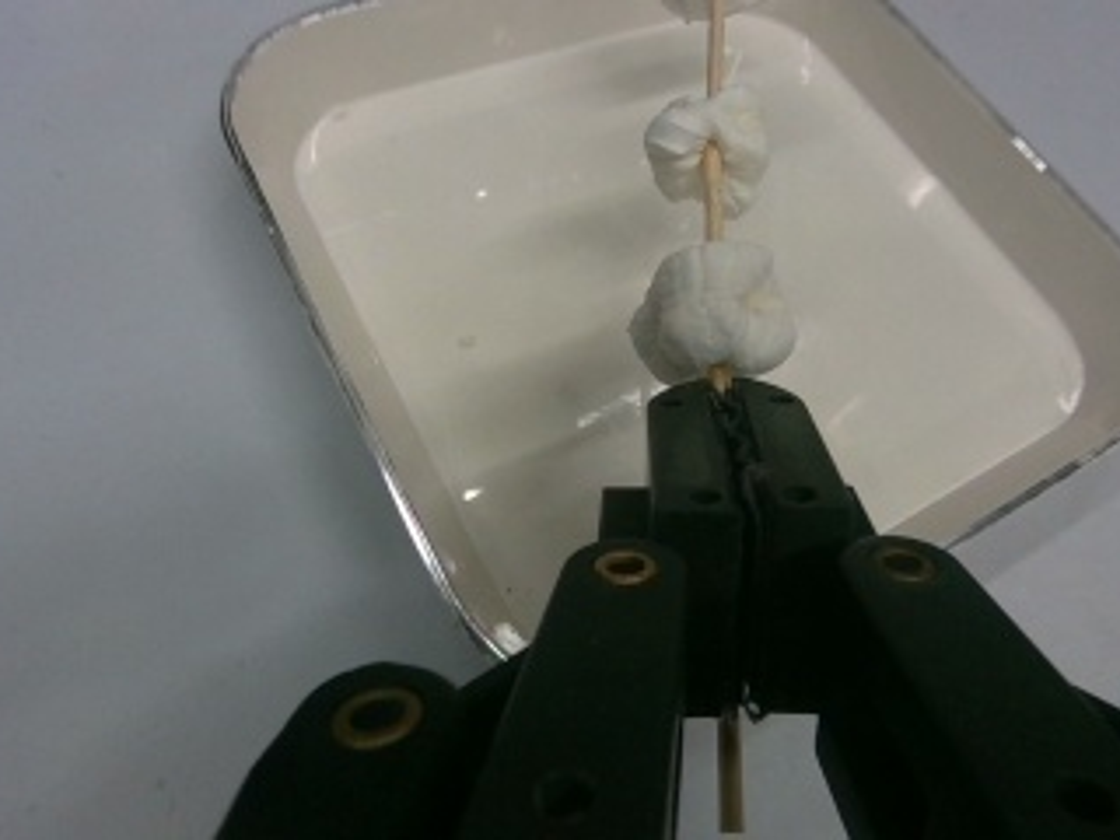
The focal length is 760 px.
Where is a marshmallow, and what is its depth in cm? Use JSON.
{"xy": [712, 320], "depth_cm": 10.9}
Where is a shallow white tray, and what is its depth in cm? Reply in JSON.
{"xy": [432, 120], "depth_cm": 16.4}
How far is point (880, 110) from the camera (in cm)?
18.5
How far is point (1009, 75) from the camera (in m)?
0.208
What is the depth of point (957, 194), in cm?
17.6
